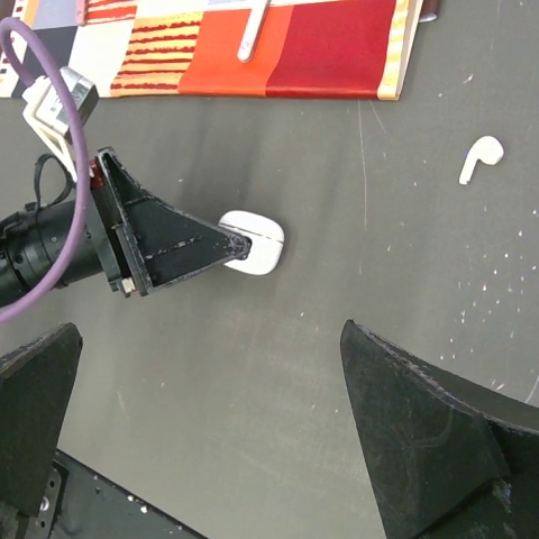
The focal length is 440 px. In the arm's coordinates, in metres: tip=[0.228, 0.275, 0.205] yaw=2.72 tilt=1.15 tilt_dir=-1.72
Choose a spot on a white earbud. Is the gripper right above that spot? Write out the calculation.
White earbud: at (486, 151)
Going straight down, the gripper lands at: (351, 350)
Gap right in the image ≈ 0.096 m
Gap up in the image ≈ 0.122 m
Image right, in the arm's axes = (cos(yaw), sin(yaw)) = (cos(2.72), sin(2.72)) = (-0.912, 0.409)
Image up, in the arm's axes = (-sin(yaw), cos(yaw)) = (-0.409, -0.912)
Move = gap right × image right + gap up × image up = 0.096 × (-0.912, 0.409) + 0.122 × (-0.409, -0.912) = (-0.137, -0.072) m
Target = tip + move = (0.228, 0.275) + (-0.137, -0.072) = (0.091, 0.203) m
Distance to move = √((-0.137)² + (-0.072)²) = 0.155 m
Lined up (within 0.02 m)? 0.155 ≥ 0.02, so no
